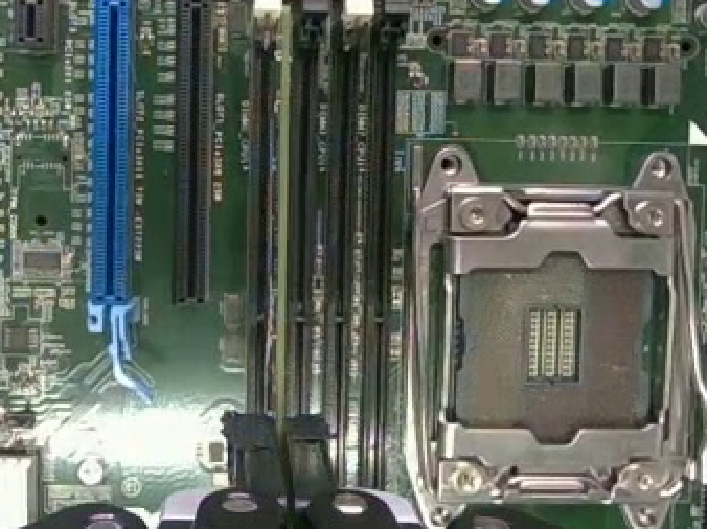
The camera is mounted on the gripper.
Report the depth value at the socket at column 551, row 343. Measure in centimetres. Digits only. 22.9
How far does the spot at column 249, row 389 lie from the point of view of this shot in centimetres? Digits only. 22.1
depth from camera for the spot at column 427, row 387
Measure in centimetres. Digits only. 22.7
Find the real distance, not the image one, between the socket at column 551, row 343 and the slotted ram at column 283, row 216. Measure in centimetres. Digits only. 7.9
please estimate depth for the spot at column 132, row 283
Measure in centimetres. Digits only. 21.2
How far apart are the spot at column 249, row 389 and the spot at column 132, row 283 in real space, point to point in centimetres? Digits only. 4.2
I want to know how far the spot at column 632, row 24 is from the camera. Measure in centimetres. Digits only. 22.3
